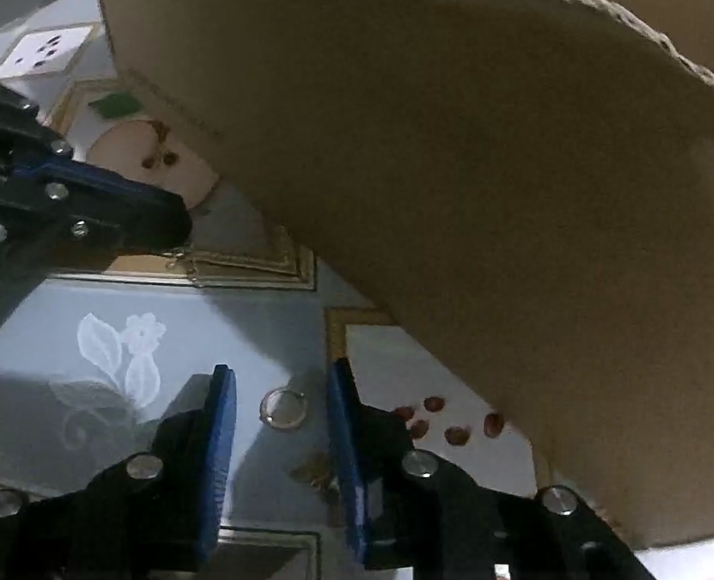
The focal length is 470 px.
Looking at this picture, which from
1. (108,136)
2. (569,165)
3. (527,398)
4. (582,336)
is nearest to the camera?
(569,165)

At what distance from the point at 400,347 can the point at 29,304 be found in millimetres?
127

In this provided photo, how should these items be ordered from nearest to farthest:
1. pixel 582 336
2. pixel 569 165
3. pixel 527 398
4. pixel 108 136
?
1. pixel 569 165
2. pixel 582 336
3. pixel 527 398
4. pixel 108 136

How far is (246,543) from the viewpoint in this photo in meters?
0.108

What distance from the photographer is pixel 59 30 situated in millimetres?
236

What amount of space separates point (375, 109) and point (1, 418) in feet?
0.457

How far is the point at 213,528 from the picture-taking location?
74mm

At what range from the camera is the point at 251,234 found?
16.2 cm

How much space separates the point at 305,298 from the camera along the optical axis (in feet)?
0.494

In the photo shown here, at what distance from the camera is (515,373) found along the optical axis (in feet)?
0.388

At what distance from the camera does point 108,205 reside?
4.85 inches

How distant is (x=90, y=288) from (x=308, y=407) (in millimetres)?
84

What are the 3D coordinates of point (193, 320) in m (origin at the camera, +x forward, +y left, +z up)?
(0.140, 0.051, -0.010)

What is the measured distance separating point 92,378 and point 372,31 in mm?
122

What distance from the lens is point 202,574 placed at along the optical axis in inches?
3.96

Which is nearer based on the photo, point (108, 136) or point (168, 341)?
point (168, 341)

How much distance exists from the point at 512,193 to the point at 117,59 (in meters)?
0.193

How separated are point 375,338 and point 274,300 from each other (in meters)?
0.034

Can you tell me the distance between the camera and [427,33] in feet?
0.240

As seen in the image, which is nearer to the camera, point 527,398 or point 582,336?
point 582,336

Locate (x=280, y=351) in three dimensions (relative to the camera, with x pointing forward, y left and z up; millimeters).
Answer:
(139, 23, -19)

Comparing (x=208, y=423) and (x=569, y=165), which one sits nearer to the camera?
(x=569, y=165)

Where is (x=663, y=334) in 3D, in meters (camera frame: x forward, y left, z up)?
(0.076, -0.059, -0.009)
